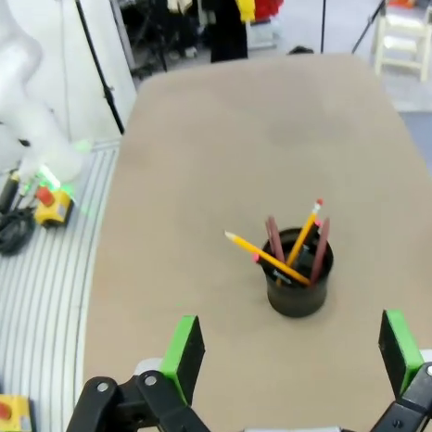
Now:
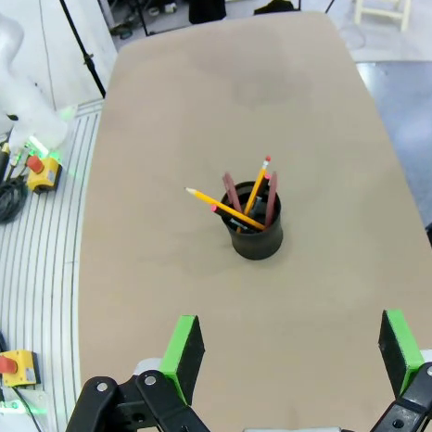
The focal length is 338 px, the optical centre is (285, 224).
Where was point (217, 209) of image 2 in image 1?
[259, 259]
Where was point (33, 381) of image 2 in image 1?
[28, 430]
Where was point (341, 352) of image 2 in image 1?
hidden
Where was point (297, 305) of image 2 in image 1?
[343, 370]
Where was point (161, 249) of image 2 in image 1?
[184, 302]
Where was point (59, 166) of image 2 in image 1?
[71, 201]
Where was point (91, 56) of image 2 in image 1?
[111, 89]
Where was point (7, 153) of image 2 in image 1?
[17, 181]
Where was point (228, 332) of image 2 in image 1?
[262, 401]
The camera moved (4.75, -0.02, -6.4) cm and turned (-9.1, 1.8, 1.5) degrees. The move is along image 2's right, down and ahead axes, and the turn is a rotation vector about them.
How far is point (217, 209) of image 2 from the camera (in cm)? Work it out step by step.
Same point in image 1: (259, 259)
Lens distortion: small
Without the rotation = (259, 259) rotated by (9.1, -1.8, -1.5) degrees = (249, 206)
Shift in x = 249 − 217 = 32 px
Pixels from centre = 249 − 285 = -36 px
Depth = (focal length × move right − pixels from centre × move ahead) ÷ shift = (338 × 4.75 − (-36) × (-6.4)) ÷ 32 = (1605.5 − 230.4) ÷ 32 = 1375.1 ÷ 32 = 43.0 cm
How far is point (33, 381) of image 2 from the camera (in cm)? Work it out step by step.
Same point in image 1: (28, 430)
Lens distortion: too large to triangulate
Depth ≈ 50.7 cm
